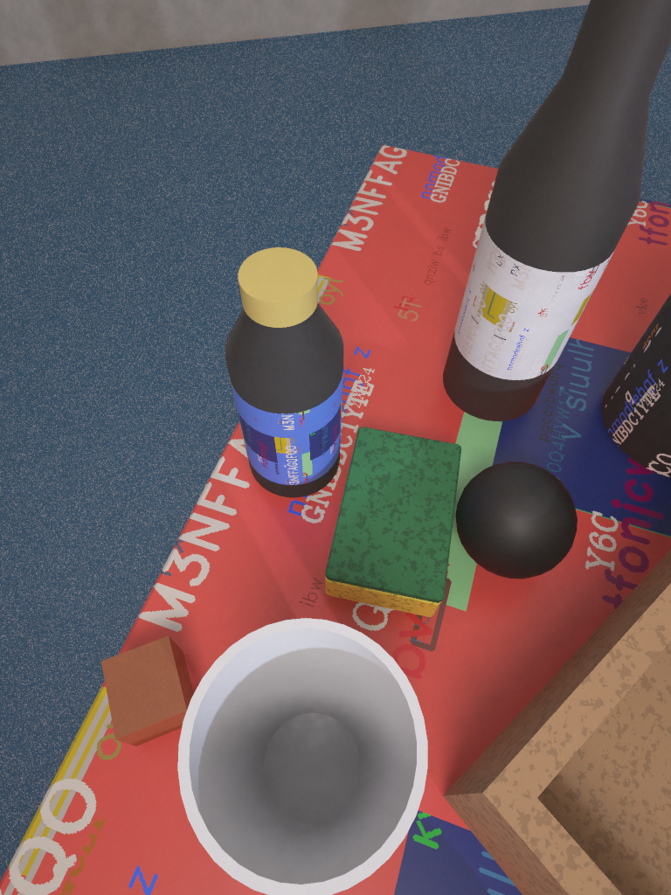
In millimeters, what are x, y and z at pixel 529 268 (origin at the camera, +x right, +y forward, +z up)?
(85, 255, 78)

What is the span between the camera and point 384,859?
0.479 ft

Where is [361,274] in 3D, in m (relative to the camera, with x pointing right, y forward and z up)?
(0.018, 0.416, 0.124)

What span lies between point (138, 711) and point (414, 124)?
189.7 cm

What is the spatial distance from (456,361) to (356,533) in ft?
0.400

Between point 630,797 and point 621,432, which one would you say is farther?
point 621,432

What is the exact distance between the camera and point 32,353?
1271mm

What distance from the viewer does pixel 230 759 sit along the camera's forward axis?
0.651ft

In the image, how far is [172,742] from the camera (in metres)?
0.258

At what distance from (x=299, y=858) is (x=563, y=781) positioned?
0.443 feet

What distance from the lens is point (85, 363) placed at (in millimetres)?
1259

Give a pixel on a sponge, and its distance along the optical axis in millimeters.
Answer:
(395,523), 281 millimeters

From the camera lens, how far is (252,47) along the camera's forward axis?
1993 millimetres

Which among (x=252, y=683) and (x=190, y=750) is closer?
(x=190, y=750)

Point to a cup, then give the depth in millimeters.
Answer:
[302, 758], 252 millimeters

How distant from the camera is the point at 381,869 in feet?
0.770

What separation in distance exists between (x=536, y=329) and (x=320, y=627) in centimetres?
18.5

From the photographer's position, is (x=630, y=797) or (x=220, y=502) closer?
(x=630, y=797)

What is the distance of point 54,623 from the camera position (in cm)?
96.8
